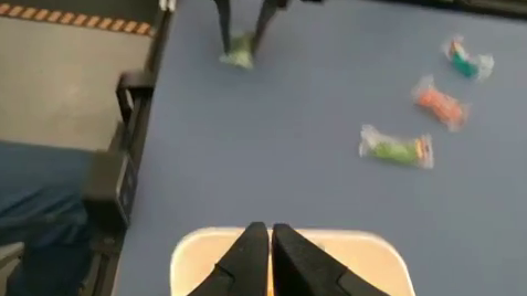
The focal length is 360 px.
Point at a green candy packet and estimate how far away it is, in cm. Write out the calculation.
Pixel: (409, 151)
Edges: (362, 140), (433, 152)
Size in pixels = sqrt((433 - 362)^2 + (152 - 140)^2) = 72 px
Real size ≈ 8.0 cm
Distance from the camera = focal length * real size / size in pixels = 360 * 8.0 / 72 = 40.0 cm
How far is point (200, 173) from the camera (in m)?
0.33
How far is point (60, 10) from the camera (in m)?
1.83
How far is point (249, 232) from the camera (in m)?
0.10
